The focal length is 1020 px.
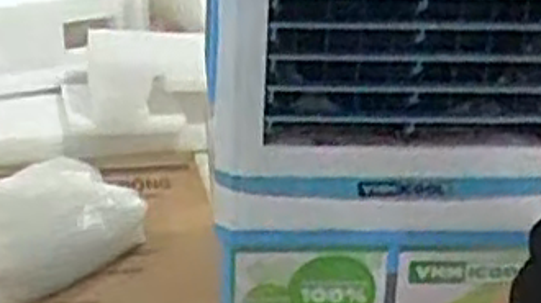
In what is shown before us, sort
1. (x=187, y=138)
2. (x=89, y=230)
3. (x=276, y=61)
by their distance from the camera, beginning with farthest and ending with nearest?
(x=187, y=138) > (x=89, y=230) > (x=276, y=61)

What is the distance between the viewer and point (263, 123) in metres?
1.228

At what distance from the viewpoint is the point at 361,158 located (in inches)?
48.77

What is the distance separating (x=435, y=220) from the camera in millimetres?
1292

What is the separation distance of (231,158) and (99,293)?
617 millimetres

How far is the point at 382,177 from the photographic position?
4.109ft

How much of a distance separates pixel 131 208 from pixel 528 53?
926 millimetres

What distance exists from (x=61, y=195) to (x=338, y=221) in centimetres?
73.3

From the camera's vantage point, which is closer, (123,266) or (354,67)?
(354,67)

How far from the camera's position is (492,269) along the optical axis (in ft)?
4.383

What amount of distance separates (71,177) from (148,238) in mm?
196

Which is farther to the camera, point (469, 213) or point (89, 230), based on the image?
point (89, 230)

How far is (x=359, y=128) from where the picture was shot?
48.36 inches

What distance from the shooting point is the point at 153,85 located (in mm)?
2060

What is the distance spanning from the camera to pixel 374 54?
1180mm

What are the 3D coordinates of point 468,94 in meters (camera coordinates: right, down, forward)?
(0.234, -0.068, 1.231)

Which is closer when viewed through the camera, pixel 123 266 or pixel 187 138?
pixel 123 266

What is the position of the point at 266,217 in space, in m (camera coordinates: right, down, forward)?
(-0.005, 0.080, 1.242)

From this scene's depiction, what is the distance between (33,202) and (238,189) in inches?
28.23

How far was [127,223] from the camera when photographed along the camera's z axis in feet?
6.146

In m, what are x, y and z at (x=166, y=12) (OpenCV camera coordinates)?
(-0.258, -0.345, 2.526)

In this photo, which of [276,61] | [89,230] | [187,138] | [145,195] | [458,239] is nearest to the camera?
[276,61]

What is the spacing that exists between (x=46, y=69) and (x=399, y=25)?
136.5cm
